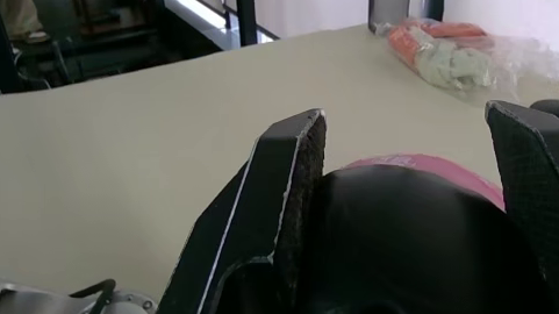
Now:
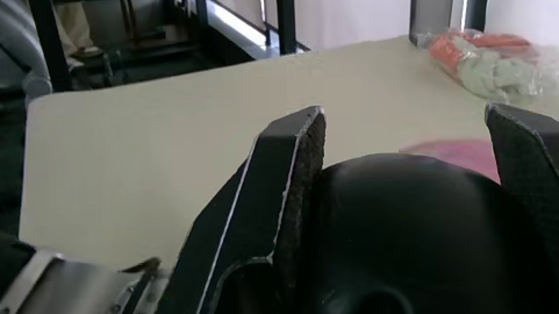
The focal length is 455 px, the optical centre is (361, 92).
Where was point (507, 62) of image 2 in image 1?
[463, 52]
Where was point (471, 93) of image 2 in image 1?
[428, 84]
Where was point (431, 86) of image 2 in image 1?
[390, 77]
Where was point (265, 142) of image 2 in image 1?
on the gripper
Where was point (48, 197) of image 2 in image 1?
out of view
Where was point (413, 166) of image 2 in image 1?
on the gripper
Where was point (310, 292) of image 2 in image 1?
on the gripper
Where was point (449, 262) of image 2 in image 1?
on the gripper
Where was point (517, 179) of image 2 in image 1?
on the gripper
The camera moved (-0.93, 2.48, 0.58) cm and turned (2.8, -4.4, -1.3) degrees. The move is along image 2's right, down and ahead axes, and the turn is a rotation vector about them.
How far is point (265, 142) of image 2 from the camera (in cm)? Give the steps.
In image 1: it moves with the camera, so can't triangulate
Depth ≈ 7.5 cm
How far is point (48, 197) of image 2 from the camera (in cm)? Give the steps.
In image 1: out of view, so can't triangulate
Depth ≈ 50.8 cm
